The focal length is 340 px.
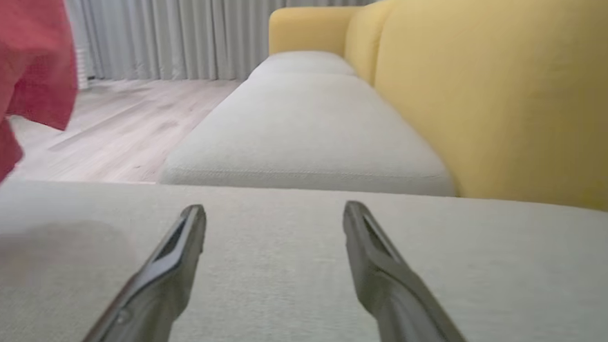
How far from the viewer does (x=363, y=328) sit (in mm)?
233

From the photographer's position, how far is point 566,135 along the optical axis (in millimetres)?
523

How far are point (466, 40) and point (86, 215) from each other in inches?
28.42

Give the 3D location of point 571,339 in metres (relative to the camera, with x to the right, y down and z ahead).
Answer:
(0.182, 0.115, 0.239)

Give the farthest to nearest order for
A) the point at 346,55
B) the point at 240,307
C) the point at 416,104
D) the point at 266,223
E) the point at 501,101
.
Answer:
the point at 346,55 > the point at 416,104 > the point at 501,101 > the point at 266,223 > the point at 240,307

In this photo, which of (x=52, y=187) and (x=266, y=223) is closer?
(x=266, y=223)

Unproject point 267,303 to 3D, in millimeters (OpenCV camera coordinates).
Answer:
(-27, 98, 245)

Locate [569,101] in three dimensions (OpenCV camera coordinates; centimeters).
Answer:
(36.6, -9.6, 50.4)

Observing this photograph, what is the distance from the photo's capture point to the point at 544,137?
52.9 cm

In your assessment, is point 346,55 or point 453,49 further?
point 346,55

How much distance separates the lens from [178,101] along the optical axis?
105.81 inches

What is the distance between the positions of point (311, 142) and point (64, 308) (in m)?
0.506

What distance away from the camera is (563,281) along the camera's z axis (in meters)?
0.296

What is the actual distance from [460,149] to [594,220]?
0.269 m

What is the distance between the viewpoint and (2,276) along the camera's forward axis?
0.837 ft

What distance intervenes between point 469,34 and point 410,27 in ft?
1.421

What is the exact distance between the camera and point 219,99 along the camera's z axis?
9.036ft

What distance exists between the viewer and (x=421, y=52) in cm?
96.4

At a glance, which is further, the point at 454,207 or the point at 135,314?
the point at 454,207

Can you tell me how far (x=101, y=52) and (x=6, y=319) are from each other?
4190 millimetres

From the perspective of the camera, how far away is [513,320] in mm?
250

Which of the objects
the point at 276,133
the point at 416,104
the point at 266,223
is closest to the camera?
the point at 266,223

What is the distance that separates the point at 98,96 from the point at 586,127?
3275 mm
